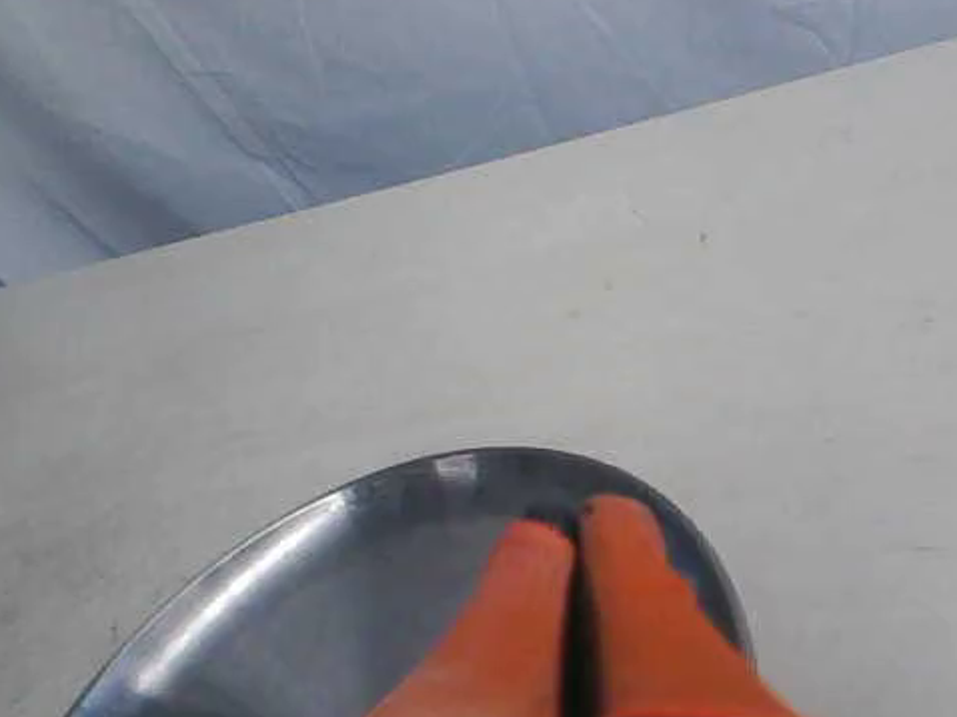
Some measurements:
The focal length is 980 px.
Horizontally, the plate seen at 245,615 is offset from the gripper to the left.
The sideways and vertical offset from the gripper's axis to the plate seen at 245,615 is 0.13 m to the left and 0.18 m down.
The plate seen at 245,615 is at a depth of 0.40 m.
